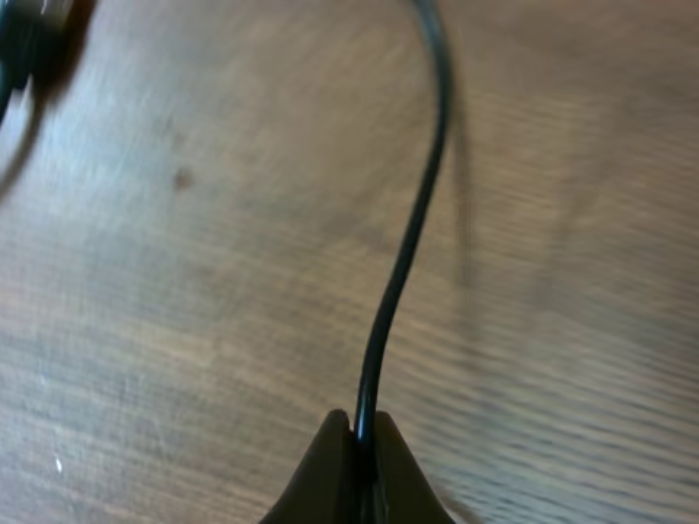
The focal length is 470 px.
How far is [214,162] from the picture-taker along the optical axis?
0.404 feet

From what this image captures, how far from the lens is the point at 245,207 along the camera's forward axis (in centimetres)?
12.4

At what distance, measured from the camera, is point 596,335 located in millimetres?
122

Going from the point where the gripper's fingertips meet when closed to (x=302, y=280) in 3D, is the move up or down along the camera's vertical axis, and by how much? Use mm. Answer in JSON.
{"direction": "up", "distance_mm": 30}

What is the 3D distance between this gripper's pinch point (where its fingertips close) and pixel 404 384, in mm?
33

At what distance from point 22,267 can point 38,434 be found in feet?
0.153

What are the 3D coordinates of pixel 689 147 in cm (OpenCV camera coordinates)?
(8.7, -2.9, 11.7)

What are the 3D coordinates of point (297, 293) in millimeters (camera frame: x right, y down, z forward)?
(-14, 8, 125)

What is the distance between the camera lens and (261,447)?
0.129 metres

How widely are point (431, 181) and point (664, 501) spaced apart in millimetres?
107

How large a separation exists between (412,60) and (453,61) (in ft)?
0.034

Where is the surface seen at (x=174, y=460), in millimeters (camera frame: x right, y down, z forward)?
(-48, 55, 130)

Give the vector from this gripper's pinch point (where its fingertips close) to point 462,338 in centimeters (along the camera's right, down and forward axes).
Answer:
(2.8, -1.4, 2.9)

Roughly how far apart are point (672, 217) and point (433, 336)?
69 millimetres

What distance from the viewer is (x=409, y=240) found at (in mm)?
122

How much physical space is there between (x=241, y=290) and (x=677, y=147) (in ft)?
0.388

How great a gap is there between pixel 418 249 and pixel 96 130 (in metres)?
0.090

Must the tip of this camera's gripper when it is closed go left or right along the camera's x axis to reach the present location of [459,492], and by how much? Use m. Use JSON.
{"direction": "right", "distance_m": 0.028}

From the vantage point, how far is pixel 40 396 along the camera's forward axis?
131 millimetres

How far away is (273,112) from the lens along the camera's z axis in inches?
4.78

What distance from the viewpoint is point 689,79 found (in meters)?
0.116

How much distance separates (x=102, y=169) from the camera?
0.409 feet
